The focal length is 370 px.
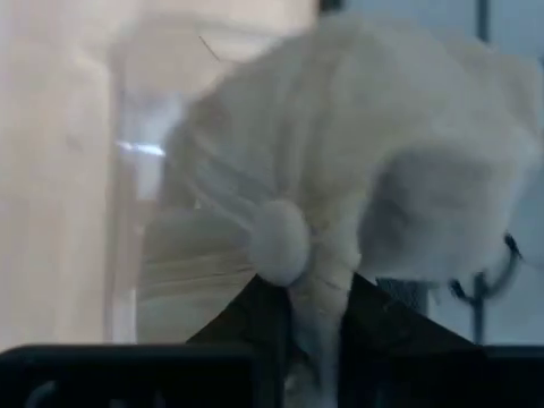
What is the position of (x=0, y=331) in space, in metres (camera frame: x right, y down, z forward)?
(-0.194, 0.091, 0.255)

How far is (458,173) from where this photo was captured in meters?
0.102

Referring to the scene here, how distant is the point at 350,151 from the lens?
0.299 feet

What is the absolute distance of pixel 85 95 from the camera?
282 millimetres

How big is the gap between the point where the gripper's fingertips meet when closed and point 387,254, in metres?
0.028

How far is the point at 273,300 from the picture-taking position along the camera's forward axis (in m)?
0.074

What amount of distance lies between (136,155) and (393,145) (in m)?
0.243

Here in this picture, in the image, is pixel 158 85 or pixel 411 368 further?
pixel 158 85

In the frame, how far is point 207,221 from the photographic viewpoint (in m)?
0.110

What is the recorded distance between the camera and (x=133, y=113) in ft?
0.960

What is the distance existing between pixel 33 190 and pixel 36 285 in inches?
2.73

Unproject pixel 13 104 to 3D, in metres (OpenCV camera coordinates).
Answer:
(-0.191, -0.073, 0.265)

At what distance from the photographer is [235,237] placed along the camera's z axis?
10.5 cm

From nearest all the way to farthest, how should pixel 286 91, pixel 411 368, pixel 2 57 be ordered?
pixel 411 368
pixel 286 91
pixel 2 57

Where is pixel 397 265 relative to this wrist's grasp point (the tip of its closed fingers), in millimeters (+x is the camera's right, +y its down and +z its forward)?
(31, 0, 7)

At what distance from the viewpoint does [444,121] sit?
100mm

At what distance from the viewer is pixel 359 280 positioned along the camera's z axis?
0.084m

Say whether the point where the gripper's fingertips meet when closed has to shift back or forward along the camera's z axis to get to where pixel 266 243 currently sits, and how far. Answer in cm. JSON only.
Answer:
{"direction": "back", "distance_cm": 3.0}

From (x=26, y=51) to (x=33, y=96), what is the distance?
35 millimetres

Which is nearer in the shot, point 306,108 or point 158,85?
point 306,108

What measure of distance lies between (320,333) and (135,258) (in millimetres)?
238

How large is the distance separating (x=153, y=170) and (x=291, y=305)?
0.239 m

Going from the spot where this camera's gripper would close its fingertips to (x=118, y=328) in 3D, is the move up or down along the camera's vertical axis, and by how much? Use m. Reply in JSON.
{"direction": "down", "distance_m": 0.077}

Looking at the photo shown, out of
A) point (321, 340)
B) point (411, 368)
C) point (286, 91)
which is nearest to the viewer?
point (411, 368)

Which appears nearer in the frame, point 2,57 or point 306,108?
point 306,108

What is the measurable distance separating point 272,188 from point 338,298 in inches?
1.30

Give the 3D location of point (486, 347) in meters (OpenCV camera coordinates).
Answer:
(0.022, 0.015, 0.037)
